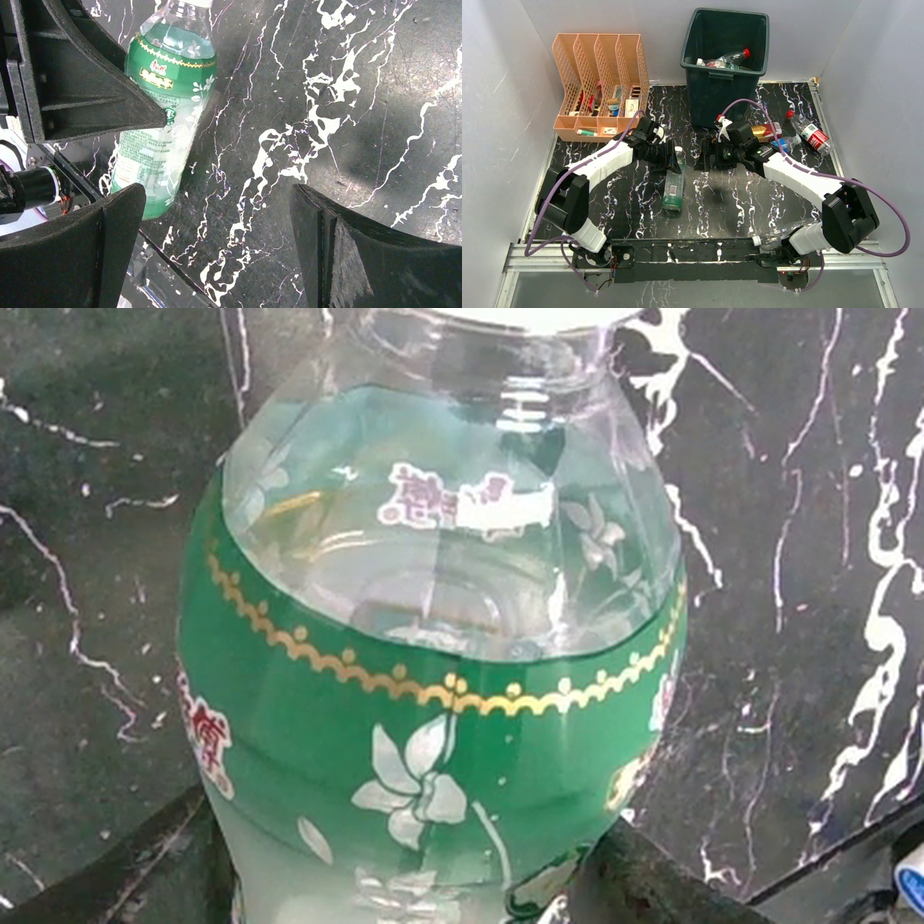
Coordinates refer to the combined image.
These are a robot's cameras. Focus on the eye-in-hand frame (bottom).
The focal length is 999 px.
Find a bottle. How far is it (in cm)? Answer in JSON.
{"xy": [433, 720], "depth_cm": 9.6}
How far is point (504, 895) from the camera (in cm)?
11.3
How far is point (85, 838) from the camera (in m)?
0.209
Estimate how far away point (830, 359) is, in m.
0.256
